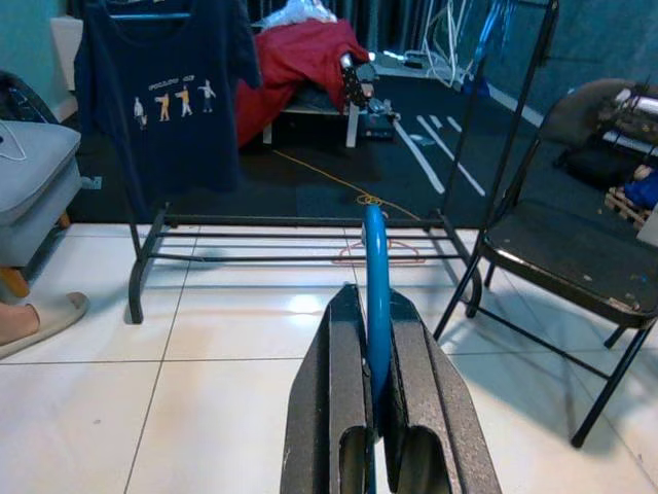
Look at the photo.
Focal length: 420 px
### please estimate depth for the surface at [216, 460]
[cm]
81.5 cm

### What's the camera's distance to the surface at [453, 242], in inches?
51.4 in

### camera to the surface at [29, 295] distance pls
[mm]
1112 mm

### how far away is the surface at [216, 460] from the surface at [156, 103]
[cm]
72.8 cm

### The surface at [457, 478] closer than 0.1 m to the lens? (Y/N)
Y

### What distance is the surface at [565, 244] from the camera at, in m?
0.925 m

